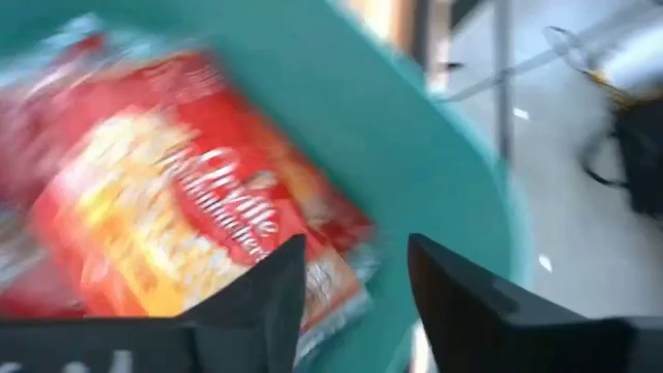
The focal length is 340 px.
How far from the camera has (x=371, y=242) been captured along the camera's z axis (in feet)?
0.750

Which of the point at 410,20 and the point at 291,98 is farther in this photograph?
the point at 410,20

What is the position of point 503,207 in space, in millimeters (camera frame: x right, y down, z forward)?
(81, 10, 156)

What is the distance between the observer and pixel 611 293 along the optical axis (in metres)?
1.608

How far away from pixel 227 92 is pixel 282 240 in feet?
0.325

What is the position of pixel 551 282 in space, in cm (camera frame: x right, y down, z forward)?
(99.8, 42.7, 149.3)

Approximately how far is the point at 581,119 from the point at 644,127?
0.288 m

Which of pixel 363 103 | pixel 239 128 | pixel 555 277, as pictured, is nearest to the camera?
pixel 363 103

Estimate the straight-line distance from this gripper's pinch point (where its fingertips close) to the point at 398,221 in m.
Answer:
0.114

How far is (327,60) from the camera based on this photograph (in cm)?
17.3

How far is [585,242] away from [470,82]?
975mm

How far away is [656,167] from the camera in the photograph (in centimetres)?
163.6

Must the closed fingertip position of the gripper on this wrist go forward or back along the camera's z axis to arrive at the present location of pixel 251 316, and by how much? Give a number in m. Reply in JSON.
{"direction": "back", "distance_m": 0.052}

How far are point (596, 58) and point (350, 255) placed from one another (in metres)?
2.752

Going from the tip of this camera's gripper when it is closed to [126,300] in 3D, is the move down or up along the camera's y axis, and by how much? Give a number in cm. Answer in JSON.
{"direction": "down", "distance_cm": 3.5}

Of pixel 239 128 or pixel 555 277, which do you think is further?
pixel 555 277

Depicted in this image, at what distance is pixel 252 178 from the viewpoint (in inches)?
7.91

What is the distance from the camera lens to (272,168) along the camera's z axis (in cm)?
20.9

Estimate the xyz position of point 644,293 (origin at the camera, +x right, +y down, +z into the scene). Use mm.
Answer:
(1609, 543, 1697)

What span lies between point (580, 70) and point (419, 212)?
2536 millimetres

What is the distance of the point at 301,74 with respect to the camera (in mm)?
188

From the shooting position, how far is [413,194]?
0.660 feet

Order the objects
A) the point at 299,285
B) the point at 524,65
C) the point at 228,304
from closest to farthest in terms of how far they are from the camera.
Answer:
the point at 228,304, the point at 299,285, the point at 524,65

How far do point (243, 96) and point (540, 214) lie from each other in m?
1.737

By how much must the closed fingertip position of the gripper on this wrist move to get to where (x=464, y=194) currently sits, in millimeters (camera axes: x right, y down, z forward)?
(59, -15, 64)

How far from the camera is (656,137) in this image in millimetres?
1639

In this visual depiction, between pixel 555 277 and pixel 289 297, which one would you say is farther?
pixel 555 277
